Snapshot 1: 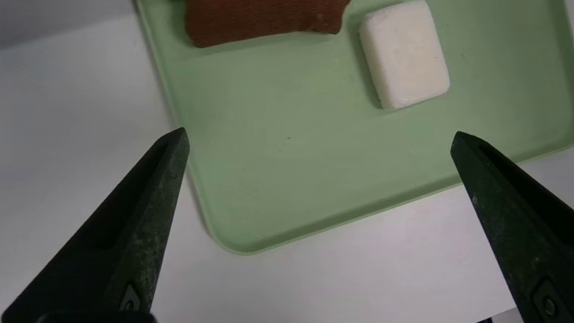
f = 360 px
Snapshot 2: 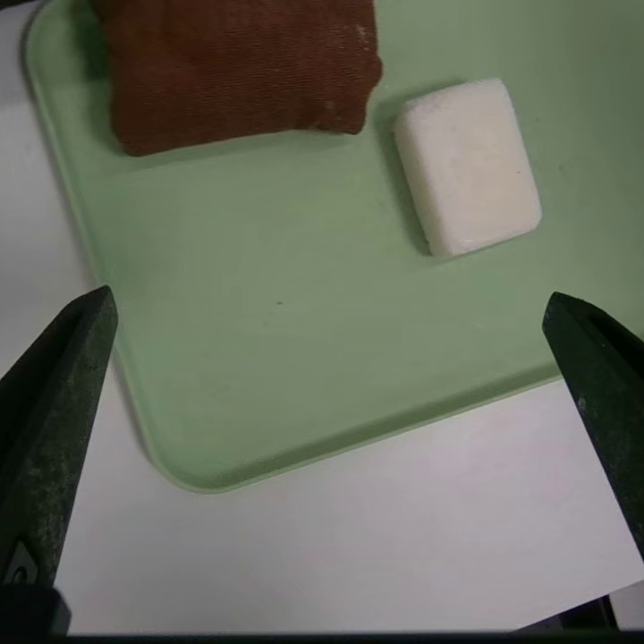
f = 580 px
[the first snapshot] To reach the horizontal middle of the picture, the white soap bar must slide left.
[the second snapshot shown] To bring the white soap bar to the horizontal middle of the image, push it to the left.
